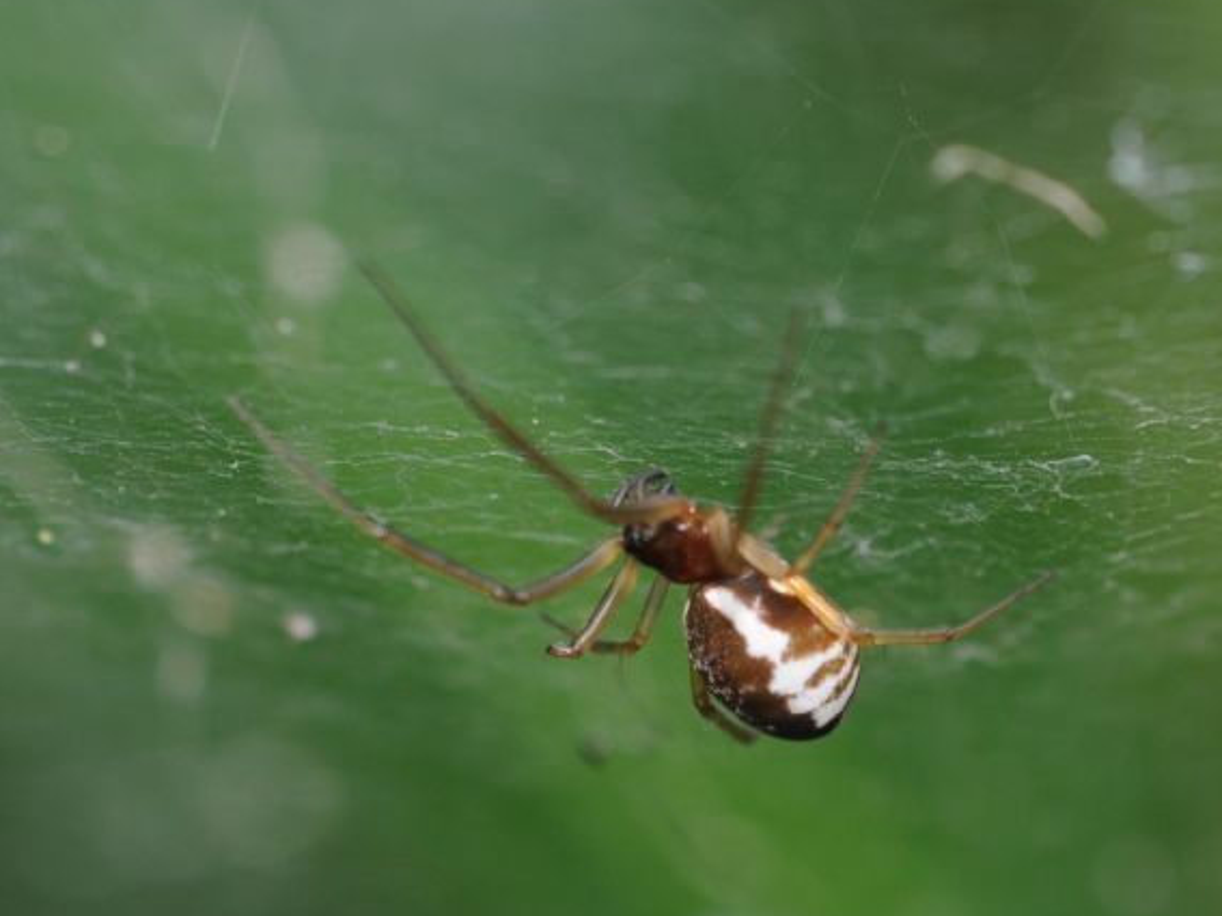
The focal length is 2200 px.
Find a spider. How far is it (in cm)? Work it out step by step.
Location: (684, 542)
Edge pixels: (227, 401), (949, 641)
Size in pixels = √((949 − 227)² + (641 − 401)²) = 761 px
Physical size ≈ 1.4 cm
Depth = focal length × physical size ÷ size in pixels = 2200 × 1.4 ÷ 761 = 4.0 cm
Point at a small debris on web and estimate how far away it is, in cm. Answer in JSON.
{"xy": [1020, 182], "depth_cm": 4.6}
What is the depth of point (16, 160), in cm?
4.6
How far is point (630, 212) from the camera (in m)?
0.048
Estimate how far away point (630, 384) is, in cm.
4.4
